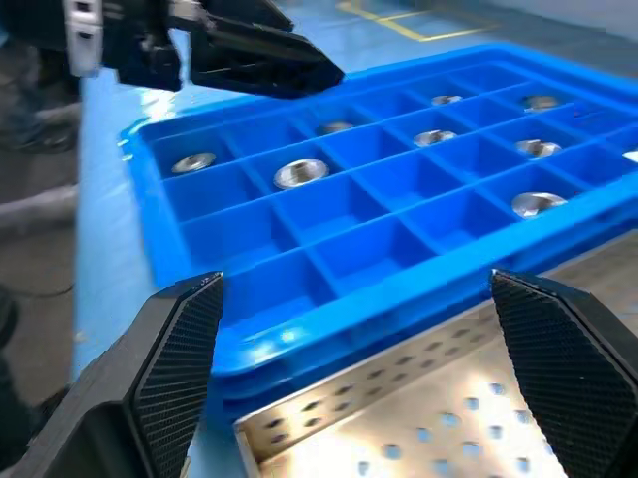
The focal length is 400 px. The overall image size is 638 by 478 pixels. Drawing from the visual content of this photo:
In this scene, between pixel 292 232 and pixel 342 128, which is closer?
pixel 292 232

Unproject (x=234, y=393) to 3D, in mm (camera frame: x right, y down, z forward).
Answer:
(-30, 59, 150)

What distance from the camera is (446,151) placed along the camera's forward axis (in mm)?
261

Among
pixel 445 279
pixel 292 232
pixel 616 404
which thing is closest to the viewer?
pixel 616 404

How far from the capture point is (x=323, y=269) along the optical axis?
0.638 ft

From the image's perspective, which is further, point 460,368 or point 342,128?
point 342,128

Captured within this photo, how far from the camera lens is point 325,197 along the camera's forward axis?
9.66 inches

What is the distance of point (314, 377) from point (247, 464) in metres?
0.04

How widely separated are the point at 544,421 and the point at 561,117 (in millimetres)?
269

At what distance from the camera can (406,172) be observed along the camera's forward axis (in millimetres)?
259

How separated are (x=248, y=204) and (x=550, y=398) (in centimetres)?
17.8

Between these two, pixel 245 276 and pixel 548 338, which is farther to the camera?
pixel 245 276

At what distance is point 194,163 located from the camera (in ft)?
0.92

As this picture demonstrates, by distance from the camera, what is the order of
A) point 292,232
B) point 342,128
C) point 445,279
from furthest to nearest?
point 342,128 > point 292,232 > point 445,279

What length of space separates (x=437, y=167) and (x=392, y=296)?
0.401ft

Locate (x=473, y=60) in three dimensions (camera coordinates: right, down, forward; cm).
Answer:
(14.0, -15.8, 34.4)

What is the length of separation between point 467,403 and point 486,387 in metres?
0.01

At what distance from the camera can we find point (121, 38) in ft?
0.58

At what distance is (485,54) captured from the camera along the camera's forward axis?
0.35 m

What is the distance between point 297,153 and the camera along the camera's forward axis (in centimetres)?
26.7

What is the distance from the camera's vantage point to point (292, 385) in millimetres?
159

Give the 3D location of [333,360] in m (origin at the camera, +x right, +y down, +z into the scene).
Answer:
(0.008, 0.050, 0.162)

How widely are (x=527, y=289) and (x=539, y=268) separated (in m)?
0.12
